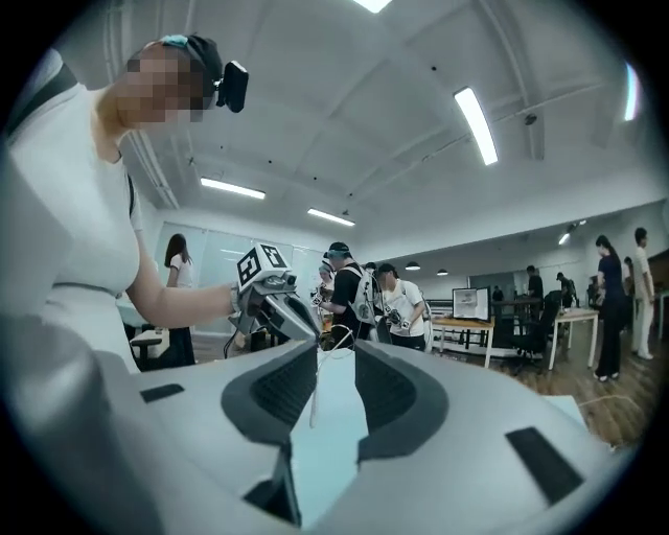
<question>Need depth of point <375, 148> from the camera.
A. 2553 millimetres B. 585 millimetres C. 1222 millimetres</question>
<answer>A. 2553 millimetres</answer>
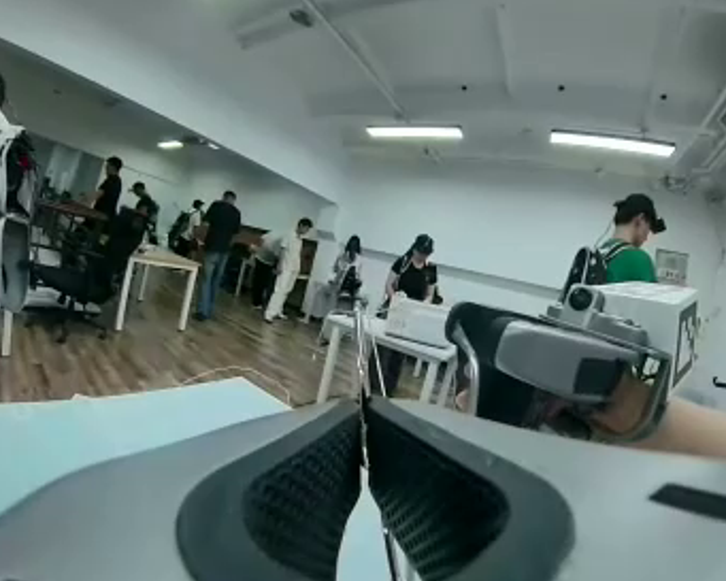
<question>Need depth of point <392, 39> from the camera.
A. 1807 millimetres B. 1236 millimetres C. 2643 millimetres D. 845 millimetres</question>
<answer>C. 2643 millimetres</answer>
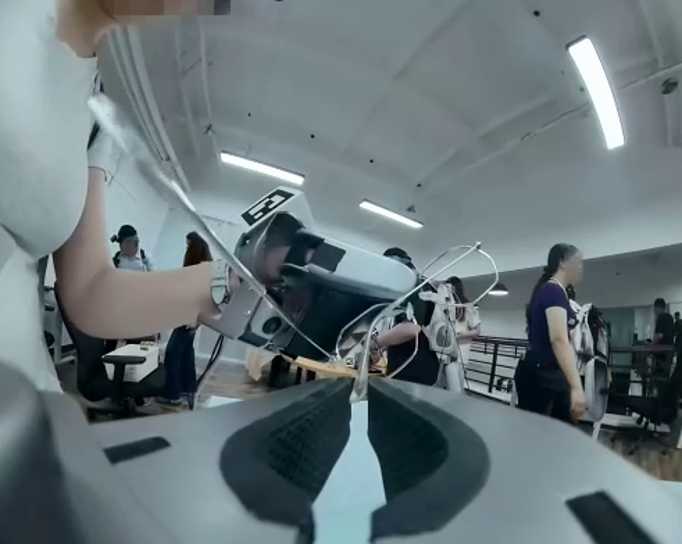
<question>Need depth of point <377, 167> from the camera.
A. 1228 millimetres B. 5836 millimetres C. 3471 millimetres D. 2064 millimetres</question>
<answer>C. 3471 millimetres</answer>
